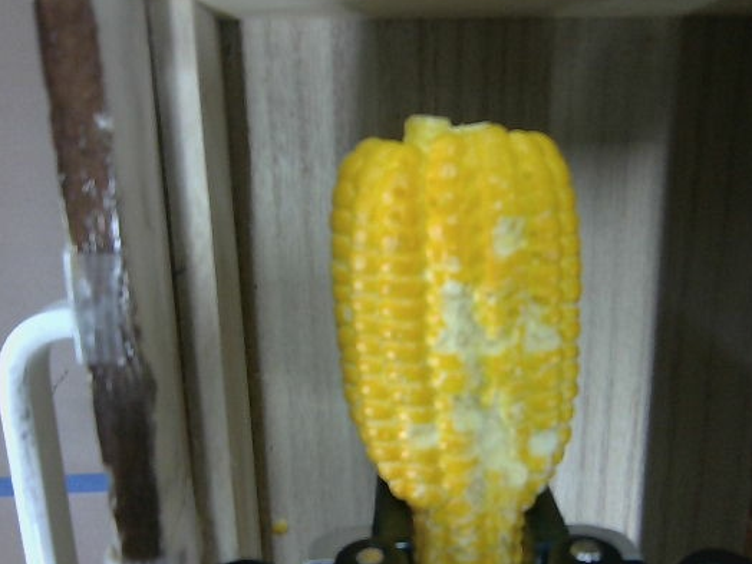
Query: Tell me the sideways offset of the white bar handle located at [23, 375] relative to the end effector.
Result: Measured left/right from the fingertips, the white bar handle located at [23, 375] sits 10 cm to the left.
